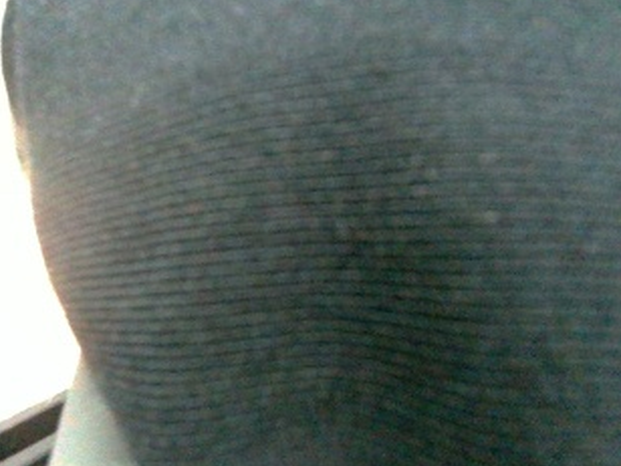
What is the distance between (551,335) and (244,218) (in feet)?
0.121

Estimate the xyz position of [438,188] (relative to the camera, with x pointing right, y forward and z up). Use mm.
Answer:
(14, 49, 5)

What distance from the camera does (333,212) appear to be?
52 millimetres

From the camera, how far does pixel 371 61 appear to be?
0.050 m

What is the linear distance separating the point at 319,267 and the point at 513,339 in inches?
0.91

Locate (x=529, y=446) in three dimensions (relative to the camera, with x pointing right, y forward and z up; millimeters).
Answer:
(25, 49, -24)

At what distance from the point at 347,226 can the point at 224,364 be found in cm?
2.3

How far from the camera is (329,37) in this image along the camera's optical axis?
5.1 centimetres

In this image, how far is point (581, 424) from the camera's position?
0.159 ft

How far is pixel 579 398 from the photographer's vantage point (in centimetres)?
4.8

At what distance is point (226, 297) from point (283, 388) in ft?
0.045

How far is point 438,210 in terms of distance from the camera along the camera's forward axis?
4.9 cm

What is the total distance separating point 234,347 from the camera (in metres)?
0.054

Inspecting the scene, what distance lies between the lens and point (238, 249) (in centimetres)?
5.2

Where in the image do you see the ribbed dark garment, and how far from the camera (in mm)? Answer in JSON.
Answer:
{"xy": [386, 241], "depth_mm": 51}
